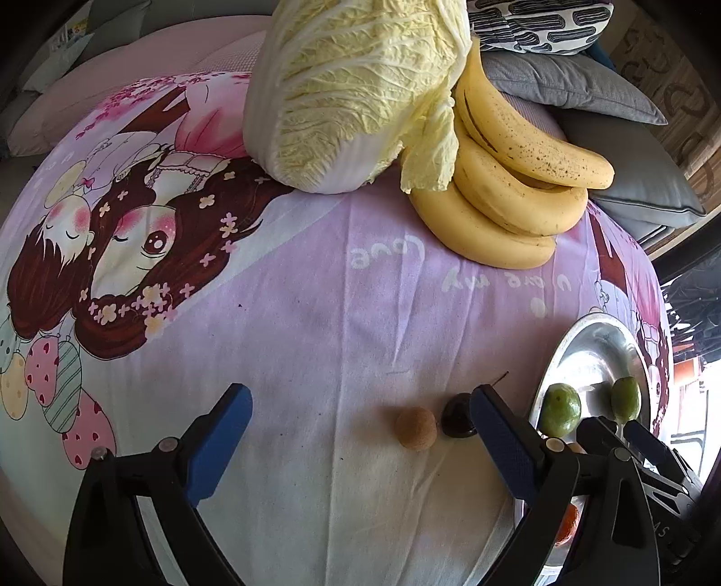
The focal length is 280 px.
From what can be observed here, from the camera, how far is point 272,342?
157 mm

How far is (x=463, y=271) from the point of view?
19.9 cm

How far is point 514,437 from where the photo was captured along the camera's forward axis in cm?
7.1

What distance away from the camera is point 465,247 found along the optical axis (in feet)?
0.624

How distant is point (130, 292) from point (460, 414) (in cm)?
23.7

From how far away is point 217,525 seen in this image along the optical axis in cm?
11.2

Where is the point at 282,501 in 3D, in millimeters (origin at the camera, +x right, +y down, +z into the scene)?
(-44, 110, 127)

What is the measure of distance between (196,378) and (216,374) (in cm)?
1.4

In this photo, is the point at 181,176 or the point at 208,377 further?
the point at 181,176

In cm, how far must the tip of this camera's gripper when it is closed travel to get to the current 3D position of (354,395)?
2.9

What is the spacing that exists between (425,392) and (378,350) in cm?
4.0

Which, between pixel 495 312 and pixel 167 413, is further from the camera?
pixel 495 312

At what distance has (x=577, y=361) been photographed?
0.192m

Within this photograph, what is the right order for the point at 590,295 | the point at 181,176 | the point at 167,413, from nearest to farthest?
the point at 167,413 → the point at 181,176 → the point at 590,295

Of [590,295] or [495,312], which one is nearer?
[495,312]

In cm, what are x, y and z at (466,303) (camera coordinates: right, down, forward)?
(7.8, -0.5, 18.9)

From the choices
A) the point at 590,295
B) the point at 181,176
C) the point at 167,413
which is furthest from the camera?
the point at 590,295

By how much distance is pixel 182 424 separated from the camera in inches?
5.12

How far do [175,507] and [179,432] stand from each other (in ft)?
0.370

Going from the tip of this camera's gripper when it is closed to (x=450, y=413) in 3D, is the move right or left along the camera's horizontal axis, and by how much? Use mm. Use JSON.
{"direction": "right", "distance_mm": 55}

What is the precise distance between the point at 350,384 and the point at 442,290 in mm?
91

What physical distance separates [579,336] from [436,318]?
0.428ft

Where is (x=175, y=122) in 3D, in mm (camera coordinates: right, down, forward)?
(-197, -202, 196)

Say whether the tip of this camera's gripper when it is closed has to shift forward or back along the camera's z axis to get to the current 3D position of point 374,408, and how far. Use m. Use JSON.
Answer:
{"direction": "forward", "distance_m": 0.025}

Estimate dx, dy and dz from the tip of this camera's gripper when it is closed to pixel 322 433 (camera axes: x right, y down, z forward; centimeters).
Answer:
(-2.1, 3.5, 1.5)

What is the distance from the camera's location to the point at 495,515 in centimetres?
14.0

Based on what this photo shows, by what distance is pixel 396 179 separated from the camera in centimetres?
21.0
